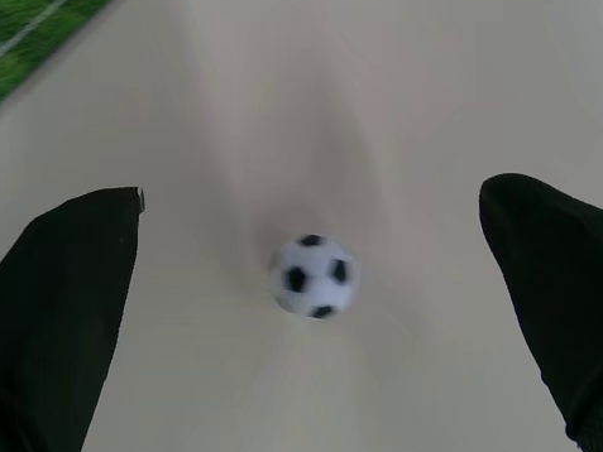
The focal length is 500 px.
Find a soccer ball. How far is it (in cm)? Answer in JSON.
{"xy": [316, 275], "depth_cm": 12.2}
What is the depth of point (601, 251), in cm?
6.7
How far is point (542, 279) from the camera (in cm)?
7.8
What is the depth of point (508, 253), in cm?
8.9
